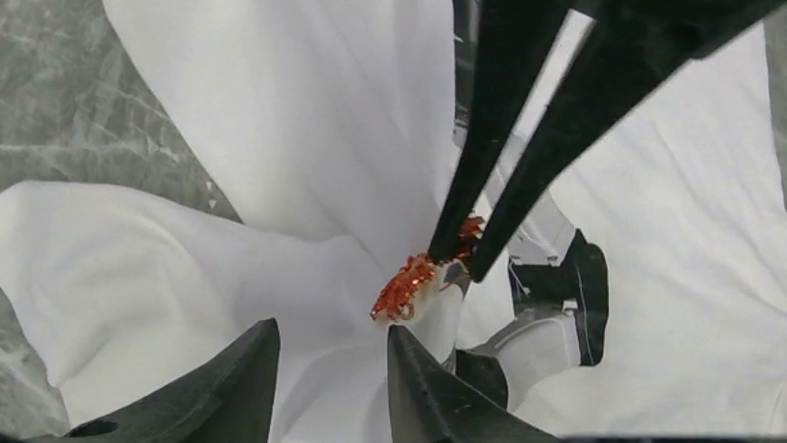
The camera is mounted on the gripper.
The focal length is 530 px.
the cloth at 299,62 ahead of fingertips along the approach axis (metres): 0.212
side shift to align with the cloth at 299,62 (metres; count right as positive): -0.029
